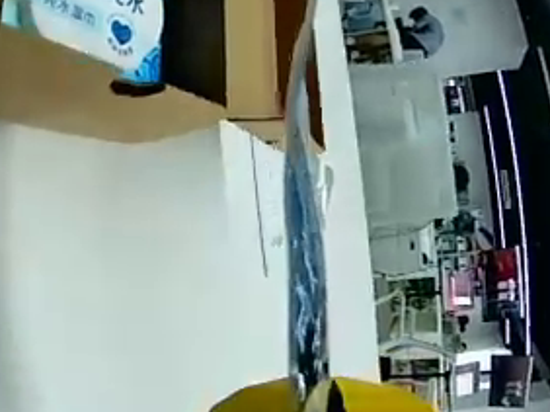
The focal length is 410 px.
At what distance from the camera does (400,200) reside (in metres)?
1.099

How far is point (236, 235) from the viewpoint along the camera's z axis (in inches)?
16.70

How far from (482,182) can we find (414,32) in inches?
88.51

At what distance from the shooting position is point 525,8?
4444 millimetres

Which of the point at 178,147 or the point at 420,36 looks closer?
the point at 178,147

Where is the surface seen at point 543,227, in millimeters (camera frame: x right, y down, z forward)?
(3590, 321, 4685)

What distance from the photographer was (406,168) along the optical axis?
110.0 cm

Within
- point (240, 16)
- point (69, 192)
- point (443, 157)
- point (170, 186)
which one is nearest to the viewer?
point (69, 192)

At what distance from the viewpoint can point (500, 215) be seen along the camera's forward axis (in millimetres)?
4856

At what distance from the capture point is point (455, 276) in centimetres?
340.6

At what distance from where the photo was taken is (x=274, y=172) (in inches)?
20.68

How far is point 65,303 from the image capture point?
21.7 centimetres

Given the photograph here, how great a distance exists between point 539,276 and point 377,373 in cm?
500.3

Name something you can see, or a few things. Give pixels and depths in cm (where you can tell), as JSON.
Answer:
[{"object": "thin flat sheet", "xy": [299, 204]}, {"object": "box", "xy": [41, 88], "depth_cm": 15.3}]

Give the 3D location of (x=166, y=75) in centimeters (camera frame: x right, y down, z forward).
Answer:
(-7.0, -8.3, 24.9)

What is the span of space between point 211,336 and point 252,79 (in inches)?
8.82

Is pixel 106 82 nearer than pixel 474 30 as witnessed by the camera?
Yes

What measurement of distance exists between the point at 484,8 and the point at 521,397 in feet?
16.312
